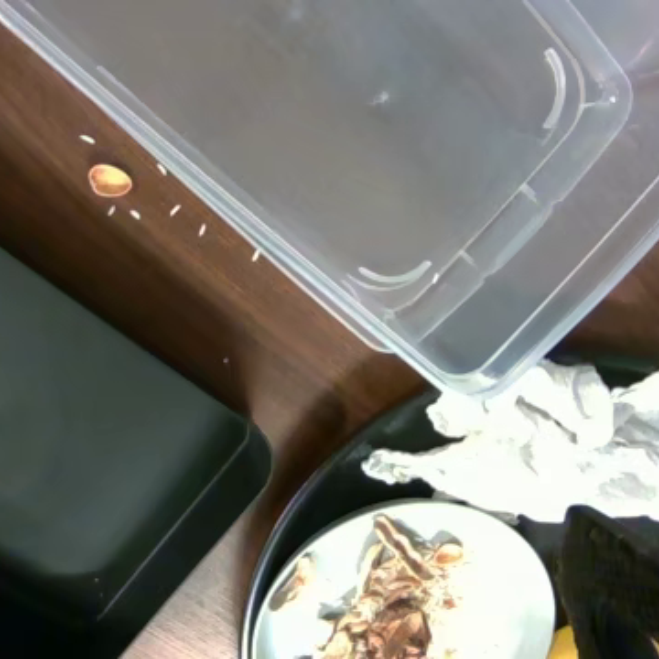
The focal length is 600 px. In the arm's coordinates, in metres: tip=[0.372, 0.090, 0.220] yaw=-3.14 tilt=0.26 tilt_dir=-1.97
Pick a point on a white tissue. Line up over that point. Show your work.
White tissue: pixel (572, 442)
Where the gripper would land: (229, 301)
Gap right in the picture ≈ 0.182 m
Gap up in the picture ≈ -0.071 m
Picture right, in the arm's axes = (cos(yaw), sin(yaw)) = (cos(-3.14), sin(-3.14)) = (-1.000, -0.002)
Picture up, in the arm's axes = (-sin(yaw), cos(yaw)) = (0.002, -1.000)
Move = gap right × picture right + gap up × picture up = 0.182 × (-1.000, -0.002) + (-0.071) × (0.002, -1.000) = (-0.182, 0.071) m
Target = tip + move = (0.372, 0.090) + (-0.182, 0.071) = (0.190, 0.161) m
Length of the move = √((-0.182)² + 0.071²) = 0.195 m
Lined up before the move (within 0.02 m)? 0.195 ≥ 0.02, so no
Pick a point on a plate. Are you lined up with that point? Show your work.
Plate: pixel (506, 610)
Where the gripper would land: (229, 301)
Gap right in the picture ≈ 0.170 m
Gap up in the picture ≈ -0.193 m
Picture right, in the arm's axes = (cos(yaw), sin(yaw)) = (cos(-3.14), sin(-3.14)) = (-1.000, -0.002)
Picture up, in the arm's axes = (-sin(yaw), cos(yaw)) = (0.002, -1.000)
Move = gap right × picture right + gap up × picture up = 0.170 × (-1.000, -0.002) + (-0.193) × (0.002, -1.000) = (-0.170, 0.193) m
Target = tip + move = (0.372, 0.090) + (-0.170, 0.193) = (0.202, 0.283) m
Length of the move = √((-0.170)² + 0.193²) = 0.257 m
Lined up (within 0.02 m)? 0.257 ≥ 0.02, so no
